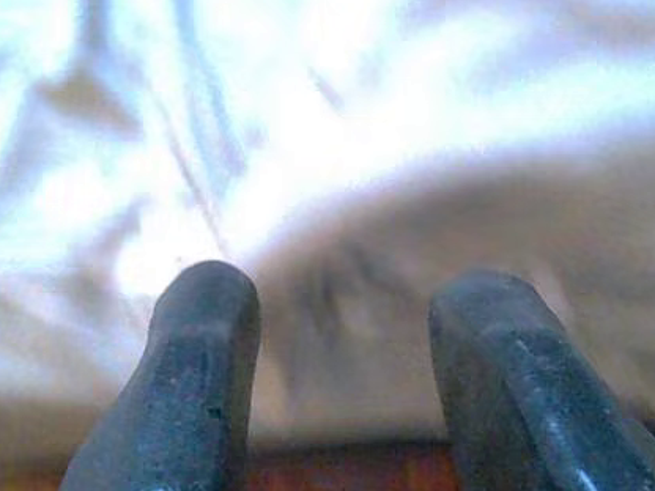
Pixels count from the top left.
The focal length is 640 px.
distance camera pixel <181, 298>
8.5 centimeters
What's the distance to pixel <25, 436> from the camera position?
28.0 centimeters
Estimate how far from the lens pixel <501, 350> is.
7.4 centimeters
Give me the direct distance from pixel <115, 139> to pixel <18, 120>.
4.7 centimeters
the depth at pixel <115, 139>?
28.6 centimeters
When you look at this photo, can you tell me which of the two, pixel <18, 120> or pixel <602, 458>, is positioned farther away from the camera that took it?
Pixel <18, 120>
